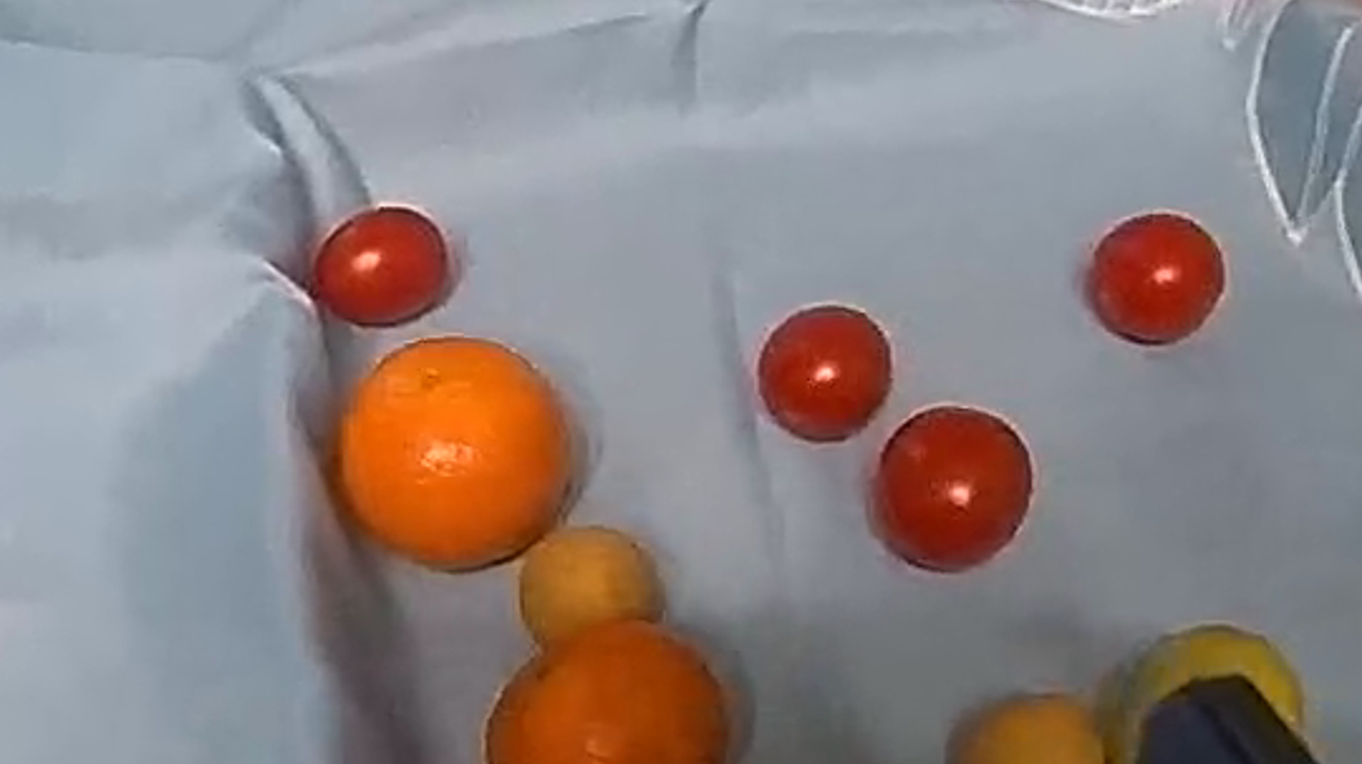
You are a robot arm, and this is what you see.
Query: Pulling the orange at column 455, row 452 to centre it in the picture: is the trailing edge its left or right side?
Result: left
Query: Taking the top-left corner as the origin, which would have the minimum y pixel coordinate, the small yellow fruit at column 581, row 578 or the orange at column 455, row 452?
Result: the orange
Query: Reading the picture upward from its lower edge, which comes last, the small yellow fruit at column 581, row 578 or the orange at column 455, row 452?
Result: the orange
